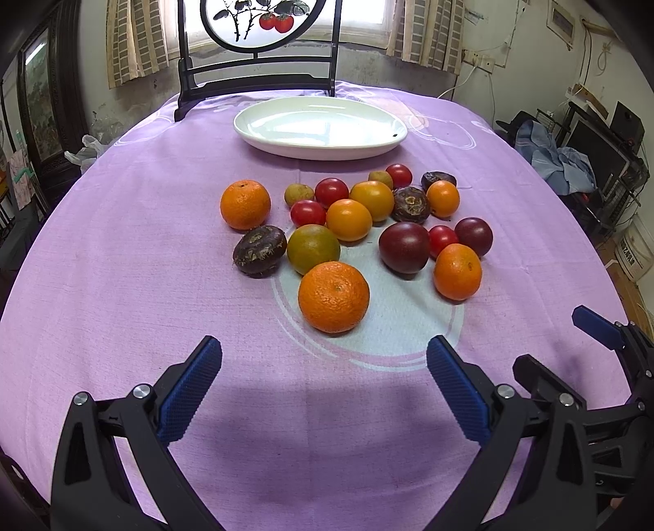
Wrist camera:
how much farther is the spot at 442,74 compared to the spot at 200,388
[millimeters] Just the number.
=> 737
Camera distance of the spot at 193,302 (millimeters)? Just the number.
=> 167
By how much does the camera's distance to the spot at 188,333 exceed its distance to the spot at 244,428 (millimeters)? Just the number.
=> 33
Is the spot at 331,331 nearer the camera than the spot at 488,313, or is it the reverse?
=> spot at 331,331
So how far is the spot at 200,388 from the spot at 193,302 (millimeters)? Just the number.
=> 97
What's the as-the-crow-flies distance from the spot at 488,313 to the spot at 244,428 (millimeters)? Just the number.
=> 199
